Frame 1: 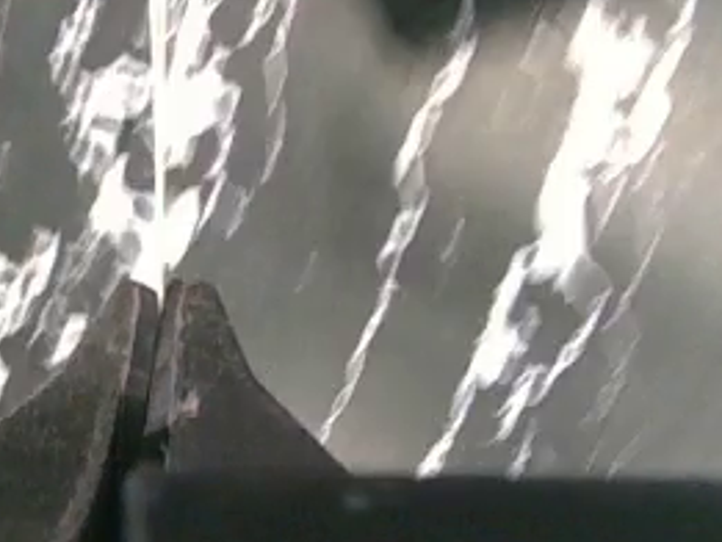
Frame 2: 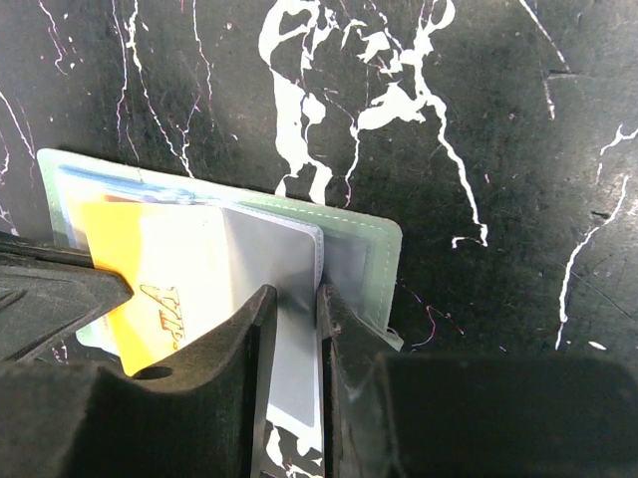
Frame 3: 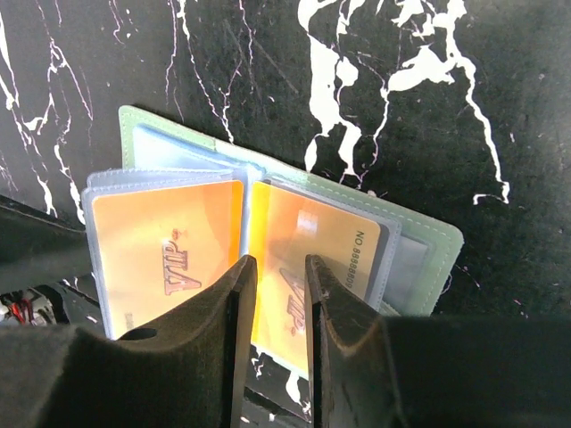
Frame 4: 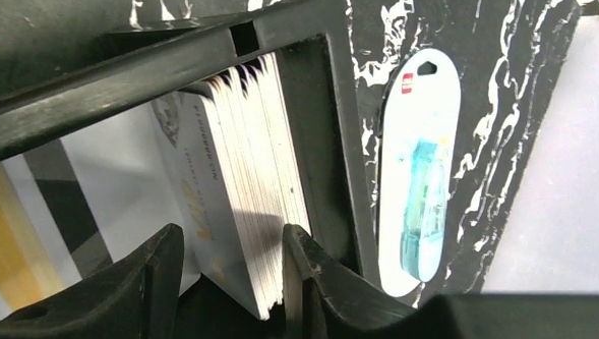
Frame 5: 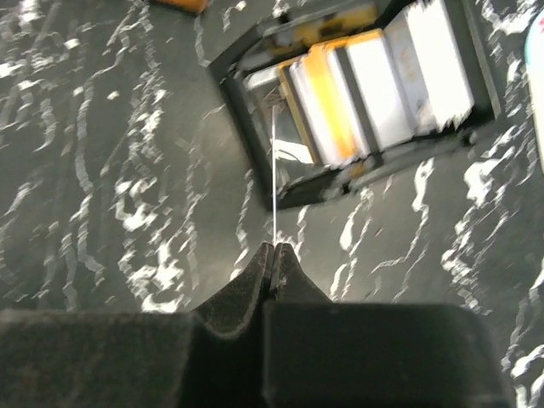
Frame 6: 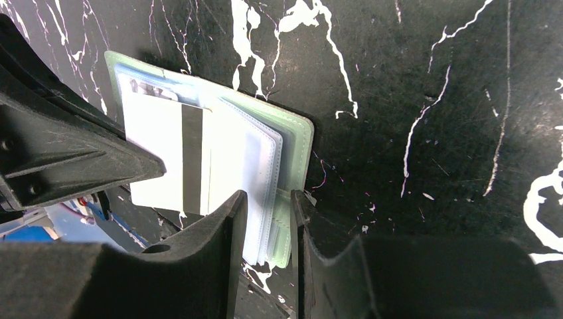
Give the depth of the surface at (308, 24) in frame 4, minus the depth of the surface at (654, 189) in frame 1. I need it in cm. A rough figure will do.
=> -18 cm
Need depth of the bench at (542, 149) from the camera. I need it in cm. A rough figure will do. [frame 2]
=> 11 cm
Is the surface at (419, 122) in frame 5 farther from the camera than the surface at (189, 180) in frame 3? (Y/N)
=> Y
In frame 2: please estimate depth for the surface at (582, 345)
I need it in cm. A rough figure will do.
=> 13 cm
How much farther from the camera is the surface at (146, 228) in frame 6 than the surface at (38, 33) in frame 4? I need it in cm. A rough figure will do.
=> 18 cm
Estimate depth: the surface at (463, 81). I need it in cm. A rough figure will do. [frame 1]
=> 29 cm
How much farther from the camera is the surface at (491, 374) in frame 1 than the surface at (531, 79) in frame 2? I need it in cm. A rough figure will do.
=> 20 cm
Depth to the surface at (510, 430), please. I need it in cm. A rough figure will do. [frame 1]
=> 30 cm
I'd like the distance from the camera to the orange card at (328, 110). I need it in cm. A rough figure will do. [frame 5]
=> 29 cm
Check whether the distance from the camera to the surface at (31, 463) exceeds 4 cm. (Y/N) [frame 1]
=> Y
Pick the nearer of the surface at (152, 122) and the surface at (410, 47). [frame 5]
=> the surface at (410, 47)
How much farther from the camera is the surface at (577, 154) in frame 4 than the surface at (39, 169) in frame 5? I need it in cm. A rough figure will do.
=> 13 cm
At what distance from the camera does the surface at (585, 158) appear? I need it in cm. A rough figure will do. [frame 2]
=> 11 cm
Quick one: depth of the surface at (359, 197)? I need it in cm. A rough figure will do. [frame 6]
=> 13 cm
